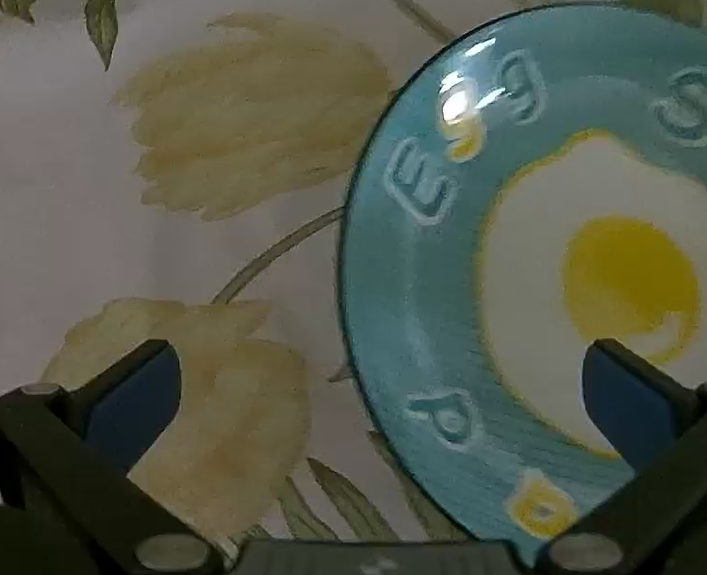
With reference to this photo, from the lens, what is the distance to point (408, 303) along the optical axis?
19.9 centimetres

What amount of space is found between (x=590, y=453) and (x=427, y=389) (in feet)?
0.195

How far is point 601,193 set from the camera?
9.20 inches

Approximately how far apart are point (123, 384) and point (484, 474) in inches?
4.22

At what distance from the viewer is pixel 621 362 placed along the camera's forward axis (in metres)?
0.124

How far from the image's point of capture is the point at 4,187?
219 mm

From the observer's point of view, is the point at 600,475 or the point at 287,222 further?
the point at 287,222

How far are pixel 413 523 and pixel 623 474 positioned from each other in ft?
0.218

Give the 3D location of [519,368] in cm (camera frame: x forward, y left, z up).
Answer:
(21.3, -5.1, -2.6)

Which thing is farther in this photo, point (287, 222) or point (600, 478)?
point (287, 222)

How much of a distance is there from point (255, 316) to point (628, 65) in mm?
157

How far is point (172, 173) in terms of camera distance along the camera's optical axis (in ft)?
0.746

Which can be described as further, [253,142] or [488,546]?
[253,142]

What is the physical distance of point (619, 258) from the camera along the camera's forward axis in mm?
226

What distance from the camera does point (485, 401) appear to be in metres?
0.204

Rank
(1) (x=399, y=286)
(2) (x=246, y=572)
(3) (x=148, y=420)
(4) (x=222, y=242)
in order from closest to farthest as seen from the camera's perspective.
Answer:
(2) (x=246, y=572) < (3) (x=148, y=420) < (1) (x=399, y=286) < (4) (x=222, y=242)

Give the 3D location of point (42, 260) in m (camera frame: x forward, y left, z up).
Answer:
(0.215, 0.101, 0.006)

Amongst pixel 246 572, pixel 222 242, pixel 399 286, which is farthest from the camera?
pixel 222 242

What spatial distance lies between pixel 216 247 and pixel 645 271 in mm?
143

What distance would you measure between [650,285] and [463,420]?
0.084 m

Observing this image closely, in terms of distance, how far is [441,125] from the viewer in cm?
21.4

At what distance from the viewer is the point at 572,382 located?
0.212 meters

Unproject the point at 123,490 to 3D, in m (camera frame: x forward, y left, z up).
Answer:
(0.076, 0.026, -0.024)
